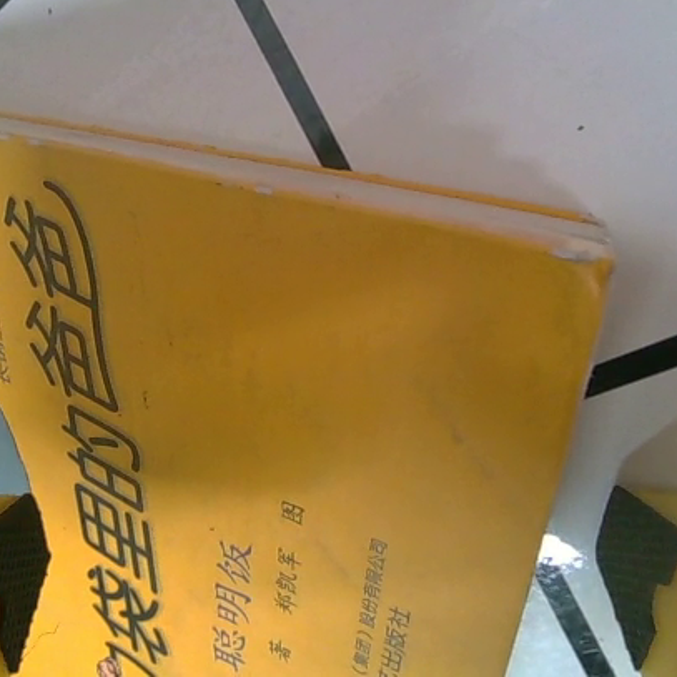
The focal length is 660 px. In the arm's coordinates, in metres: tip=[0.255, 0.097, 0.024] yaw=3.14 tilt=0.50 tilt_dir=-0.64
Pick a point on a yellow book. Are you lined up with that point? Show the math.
Yellow book: at (278, 390)
Going straight down, the gripper lands at: (323, 527)
Gap right in the image ≈ -0.005 m
Gap up in the image ≈ 0.021 m
Image right, in the arm's axes = (cos(yaw), sin(yaw)) = (cos(3.14), sin(3.14)) = (-1.000, 0.002)
Image up, in the arm's axes = (-sin(yaw), cos(yaw)) = (-0.002, -1.000)
Move = gap right × image right + gap up × image up = -0.005 × (-1.000, 0.002) + 0.021 × (-0.002, -1.000) = (0.005, -0.021) m
New position = tip + move = (0.255, 0.097) + (0.005, -0.021) = (0.260, 0.076) m
Distance to move = √(0.005² + (-0.021)²) = 0.022 m
Lined up (within 0.02 m)? 0.022 ≥ 0.02, so no
